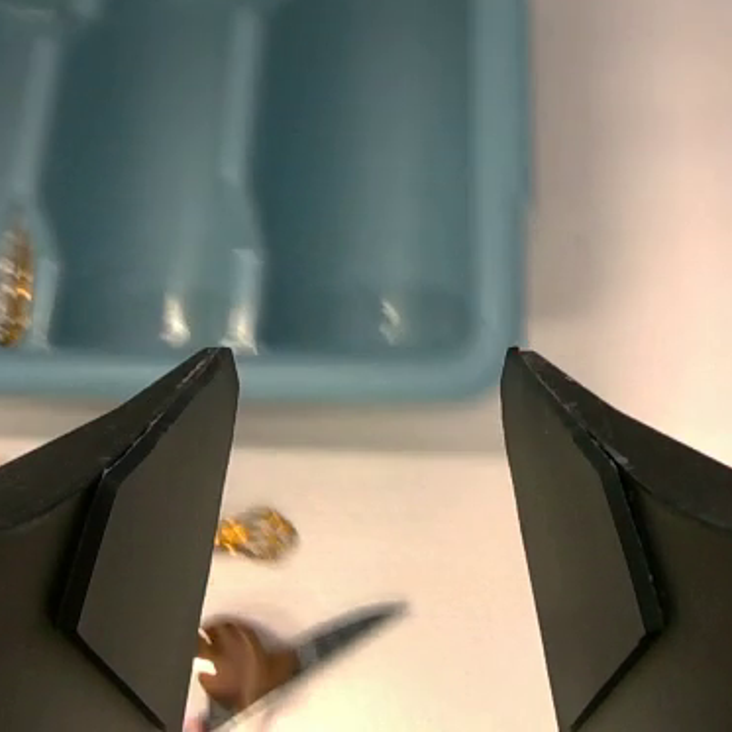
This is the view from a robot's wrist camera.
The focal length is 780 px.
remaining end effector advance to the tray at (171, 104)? Approximately 297 millimeters.
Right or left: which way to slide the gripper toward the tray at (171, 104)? Left for the tray at (171, 104).
